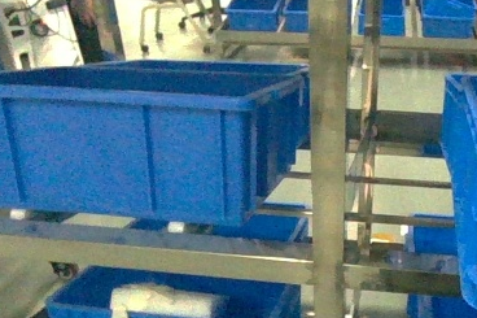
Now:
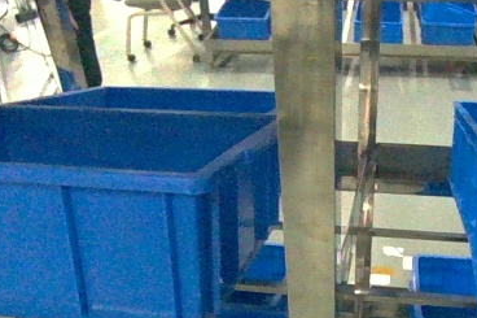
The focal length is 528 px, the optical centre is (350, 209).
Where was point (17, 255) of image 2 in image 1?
[103, 162]
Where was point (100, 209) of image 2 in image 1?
[169, 124]
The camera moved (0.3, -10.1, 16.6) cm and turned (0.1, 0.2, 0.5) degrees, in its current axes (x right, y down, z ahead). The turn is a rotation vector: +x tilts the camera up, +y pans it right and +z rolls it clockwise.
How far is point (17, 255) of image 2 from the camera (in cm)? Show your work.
In image 1: (103, 162)
Lens distortion: small
Without the rotation = (103, 162) rotated by (-0.1, -0.2, -0.5) degrees = (100, 165)
Disparity in y = 165 - 255 = -90 px
Pixels from centre = 165 - 209 = -44 px
Depth = (focal length × move down - pixels from centre × move ahead) / disparity = (528 × (-10.1) - (-44) × 16.6) / (-90) = (-5332.8 - (-730.4)) / (-90) = -4602.4 / (-90) = 51.1 cm
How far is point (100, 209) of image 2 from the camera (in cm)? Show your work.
In image 1: (169, 124)
Lens distortion: small
Without the rotation = (169, 124) rotated by (-0.1, -0.2, -0.5) degrees = (166, 126)
Disparity in y = 126 - 209 = -83 px
Pixels from centre = 126 - 209 = -83 px
Depth = (focal length × move down - pixels from centre × move ahead) / disparity = (528 × (-10.1) - (-83) × 16.6) / (-83) = (-5332.8 - (-1377.8)) / (-83) = -3955 / (-83) = 47.7 cm
